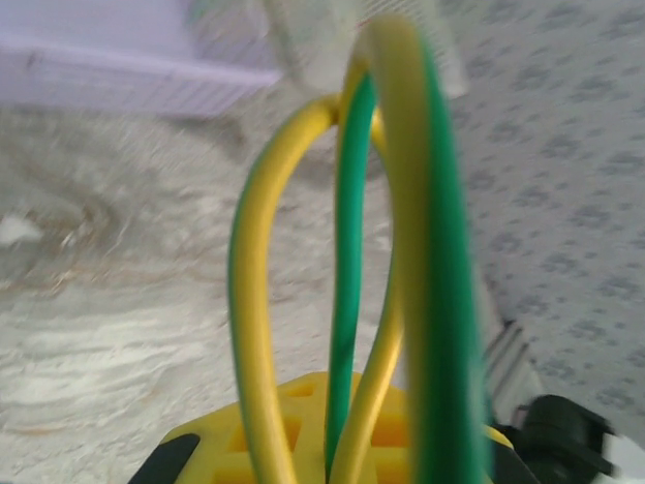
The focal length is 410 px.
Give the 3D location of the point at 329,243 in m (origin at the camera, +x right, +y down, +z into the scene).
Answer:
(0.007, 0.002, 0.423)

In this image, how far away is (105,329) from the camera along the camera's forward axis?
0.253 metres

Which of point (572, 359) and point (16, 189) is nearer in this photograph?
point (16, 189)

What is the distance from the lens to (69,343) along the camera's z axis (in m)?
0.238

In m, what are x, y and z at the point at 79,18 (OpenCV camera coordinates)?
(-0.181, -0.167, 0.300)

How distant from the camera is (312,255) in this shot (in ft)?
1.313

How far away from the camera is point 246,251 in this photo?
0.174ft

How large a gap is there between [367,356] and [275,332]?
0.377 feet

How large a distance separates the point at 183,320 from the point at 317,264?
151mm

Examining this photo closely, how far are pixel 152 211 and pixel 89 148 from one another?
5.9cm

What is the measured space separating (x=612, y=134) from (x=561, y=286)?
241mm

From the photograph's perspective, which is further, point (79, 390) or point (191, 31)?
point (191, 31)

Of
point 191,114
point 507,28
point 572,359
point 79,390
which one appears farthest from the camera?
point 572,359

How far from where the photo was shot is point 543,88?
1.995 ft

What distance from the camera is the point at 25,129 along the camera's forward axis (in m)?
0.255

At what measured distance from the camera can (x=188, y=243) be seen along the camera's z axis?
1.021 feet

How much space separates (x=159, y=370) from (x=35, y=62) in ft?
0.628

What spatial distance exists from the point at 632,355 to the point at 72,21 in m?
0.797

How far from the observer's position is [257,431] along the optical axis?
52 millimetres

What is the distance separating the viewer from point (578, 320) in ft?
2.111

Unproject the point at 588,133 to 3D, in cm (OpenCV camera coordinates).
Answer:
(39.1, -15.9, 58.4)

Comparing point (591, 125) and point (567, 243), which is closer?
point (591, 125)

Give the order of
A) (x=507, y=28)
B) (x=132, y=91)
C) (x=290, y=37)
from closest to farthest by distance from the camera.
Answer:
(x=132, y=91) → (x=290, y=37) → (x=507, y=28)
